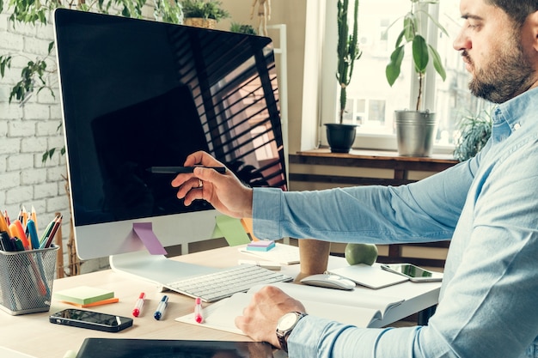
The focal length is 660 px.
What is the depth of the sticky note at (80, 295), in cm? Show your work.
Opposite edges: (58, 300), (108, 290)
Actual span parallel to the image plane ≈ 9.2 cm
Span in the image = sqrt((108 - 58)^2 + (300 - 290)^2) = 51 px
Depth = focal length * actual span / span in the image = 660 * 9.2 / 51 = 119.1 cm
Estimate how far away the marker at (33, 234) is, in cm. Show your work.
Opposite edges: (29, 219), (35, 249)
Actual span parallel to the image plane ≈ 5.3 cm
Span in the image = sqrt((35 - 29)^2 + (249 - 219)^2) = 31 px
Depth = focal length * actual span / span in the image = 660 * 5.3 / 31 = 112.8 cm
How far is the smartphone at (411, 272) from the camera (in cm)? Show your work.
Opposite edges: (381, 263), (440, 281)
Actual span parallel to the image plane ≈ 13.9 cm
Span in the image = sqrt((440 - 381)^2 + (281 - 263)^2) = 62 px
Depth = focal length * actual span / span in the image = 660 * 13.9 / 62 = 148.0 cm
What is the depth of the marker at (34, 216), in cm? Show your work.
Opposite edges: (33, 205), (36, 230)
Actual span parallel to the image plane ≈ 4.3 cm
Span in the image = sqrt((36 - 33)^2 + (230 - 205)^2) = 25 px
Depth = focal length * actual span / span in the image = 660 * 4.3 / 25 = 113.5 cm
